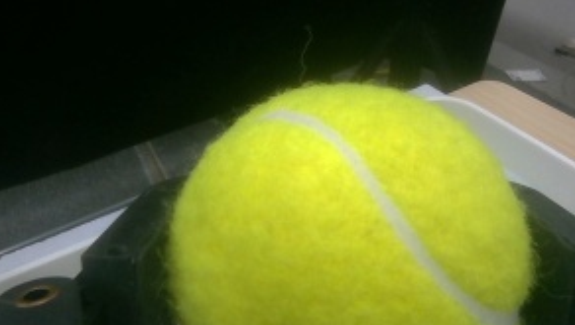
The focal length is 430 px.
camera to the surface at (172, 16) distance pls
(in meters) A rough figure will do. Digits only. 1.00
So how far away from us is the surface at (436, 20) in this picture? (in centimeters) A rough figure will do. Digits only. 128
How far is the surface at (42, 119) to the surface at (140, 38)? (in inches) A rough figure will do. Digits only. 12
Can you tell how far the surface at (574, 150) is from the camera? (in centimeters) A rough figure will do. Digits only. 36
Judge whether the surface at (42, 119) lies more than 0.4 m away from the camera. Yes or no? Yes
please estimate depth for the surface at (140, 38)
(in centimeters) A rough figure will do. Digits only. 100
